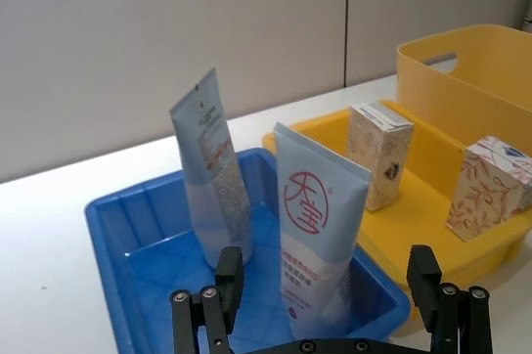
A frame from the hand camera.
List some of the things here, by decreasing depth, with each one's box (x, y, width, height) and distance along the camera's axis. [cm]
1. small patterned box: [346, 102, 68, 108], 35.2 cm
2. light blue tube: [170, 69, 82, 199], 28.8 cm
3. light blue tube: [274, 123, 97, 215], 20.4 cm

